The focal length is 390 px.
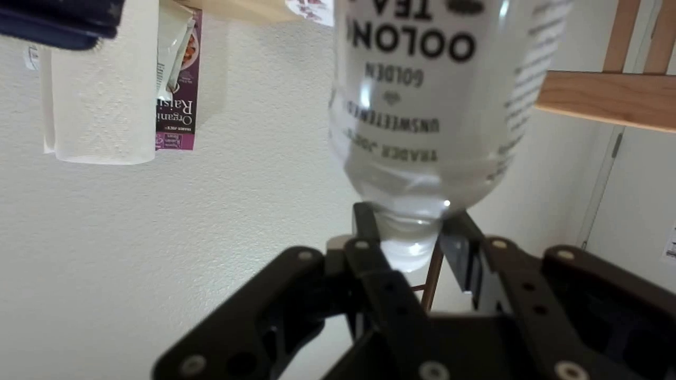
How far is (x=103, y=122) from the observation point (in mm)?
583

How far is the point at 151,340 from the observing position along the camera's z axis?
1.10 meters

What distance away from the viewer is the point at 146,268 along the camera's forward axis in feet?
3.39

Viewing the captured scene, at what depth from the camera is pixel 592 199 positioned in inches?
88.13

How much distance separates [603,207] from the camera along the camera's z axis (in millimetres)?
2143

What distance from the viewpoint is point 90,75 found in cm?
56.2

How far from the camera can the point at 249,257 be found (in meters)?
1.18

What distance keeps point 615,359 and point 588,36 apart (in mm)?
1876

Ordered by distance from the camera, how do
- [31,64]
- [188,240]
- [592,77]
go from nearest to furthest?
[592,77], [31,64], [188,240]

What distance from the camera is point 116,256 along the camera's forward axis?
0.98 metres

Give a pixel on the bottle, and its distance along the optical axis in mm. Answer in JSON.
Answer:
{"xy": [438, 100], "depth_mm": 117}

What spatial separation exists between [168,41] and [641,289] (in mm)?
902

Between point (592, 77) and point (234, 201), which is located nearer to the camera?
point (592, 77)

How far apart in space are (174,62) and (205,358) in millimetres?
890

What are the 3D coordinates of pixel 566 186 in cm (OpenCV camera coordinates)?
(120.3, -2.6, 206.4)

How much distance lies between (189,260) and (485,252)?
108.6 cm

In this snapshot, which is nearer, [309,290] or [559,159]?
[309,290]

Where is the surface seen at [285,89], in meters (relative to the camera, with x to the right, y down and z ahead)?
(-0.153, -0.282, 1.076)
